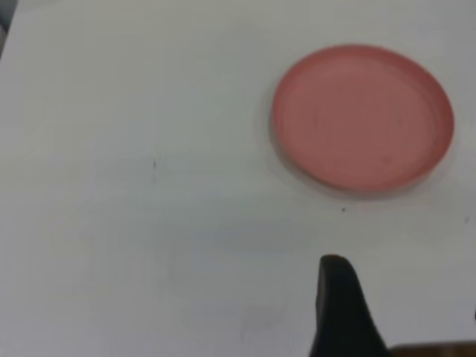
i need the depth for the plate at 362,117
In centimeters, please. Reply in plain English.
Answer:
The plate at 362,117 has a depth from the camera of 51.5 cm.
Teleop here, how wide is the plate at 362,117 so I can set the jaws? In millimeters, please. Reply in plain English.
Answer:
The real width of the plate at 362,117 is roughly 197 mm.
